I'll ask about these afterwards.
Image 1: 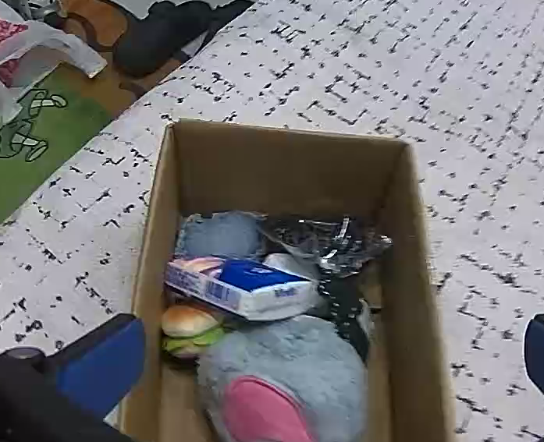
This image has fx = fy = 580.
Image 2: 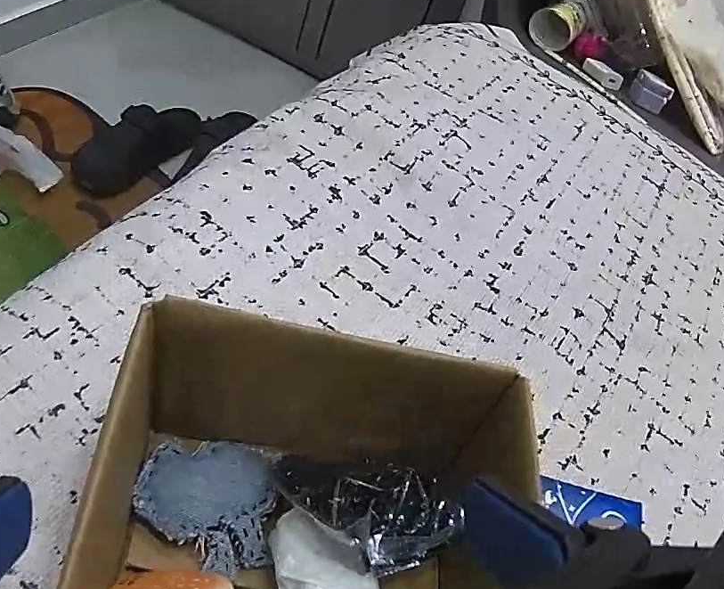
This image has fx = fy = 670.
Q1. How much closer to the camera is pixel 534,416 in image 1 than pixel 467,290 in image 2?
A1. 85 millimetres

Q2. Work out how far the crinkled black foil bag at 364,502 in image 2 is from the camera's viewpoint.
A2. roughly 258 millimetres

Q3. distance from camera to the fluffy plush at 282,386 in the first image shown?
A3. roughly 277 millimetres

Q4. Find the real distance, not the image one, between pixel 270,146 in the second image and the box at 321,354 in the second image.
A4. roughly 241 millimetres

